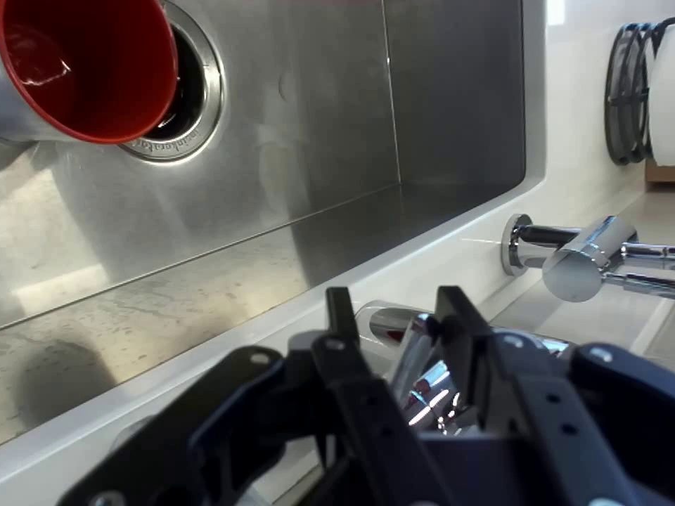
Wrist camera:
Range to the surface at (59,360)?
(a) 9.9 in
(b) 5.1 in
(a) 9.9 in
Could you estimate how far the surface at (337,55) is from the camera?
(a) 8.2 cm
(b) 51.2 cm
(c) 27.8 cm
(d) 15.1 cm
(b) 51.2 cm
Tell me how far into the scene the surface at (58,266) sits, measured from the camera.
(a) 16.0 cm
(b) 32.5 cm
(b) 32.5 cm
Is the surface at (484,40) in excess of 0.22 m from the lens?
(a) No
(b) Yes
(b) Yes
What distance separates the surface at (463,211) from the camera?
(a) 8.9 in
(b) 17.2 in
(b) 17.2 in
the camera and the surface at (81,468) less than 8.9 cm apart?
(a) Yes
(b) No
(b) No
